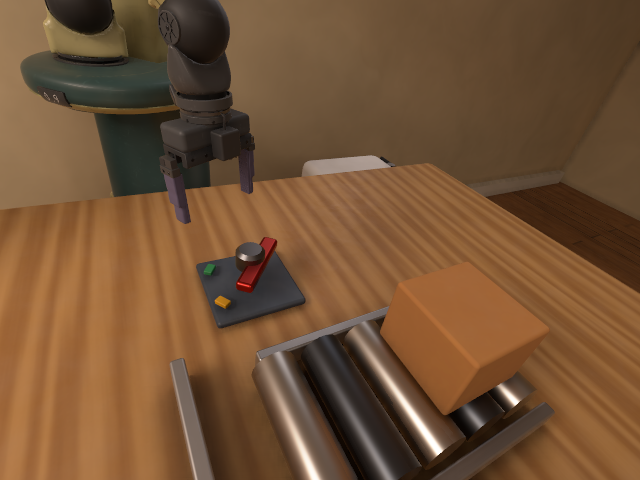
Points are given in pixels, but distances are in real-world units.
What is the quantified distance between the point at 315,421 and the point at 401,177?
838 mm

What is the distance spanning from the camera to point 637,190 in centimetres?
289.4

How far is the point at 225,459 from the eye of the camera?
1.261 feet

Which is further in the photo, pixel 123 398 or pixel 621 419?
pixel 621 419

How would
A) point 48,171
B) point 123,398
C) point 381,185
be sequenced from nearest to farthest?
point 123,398, point 381,185, point 48,171

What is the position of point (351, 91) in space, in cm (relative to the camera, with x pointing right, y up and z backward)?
(16.2, 76.2, -176.4)

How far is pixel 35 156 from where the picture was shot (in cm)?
129.1

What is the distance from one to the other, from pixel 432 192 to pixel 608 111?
307.0 centimetres

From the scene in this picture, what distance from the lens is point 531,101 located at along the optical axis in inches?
99.05

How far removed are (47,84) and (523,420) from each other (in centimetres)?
94.2

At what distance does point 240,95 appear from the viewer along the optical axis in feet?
4.969

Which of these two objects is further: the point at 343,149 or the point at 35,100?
the point at 343,149

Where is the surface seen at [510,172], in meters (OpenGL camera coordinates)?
(1.634, 0.579, -2.949)

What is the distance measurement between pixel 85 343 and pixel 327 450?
359 millimetres

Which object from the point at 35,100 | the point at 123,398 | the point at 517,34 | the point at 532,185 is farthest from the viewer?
the point at 532,185

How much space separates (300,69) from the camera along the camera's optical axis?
61.94 inches

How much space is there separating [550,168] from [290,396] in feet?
12.165

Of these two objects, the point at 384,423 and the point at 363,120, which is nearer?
the point at 384,423

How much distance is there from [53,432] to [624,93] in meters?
4.017

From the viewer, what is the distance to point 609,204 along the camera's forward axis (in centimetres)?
308.2

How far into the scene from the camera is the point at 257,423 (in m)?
0.420

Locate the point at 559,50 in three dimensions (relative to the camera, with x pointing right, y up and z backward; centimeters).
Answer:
(162.8, 128.8, -233.6)

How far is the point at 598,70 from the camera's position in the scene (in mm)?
2688
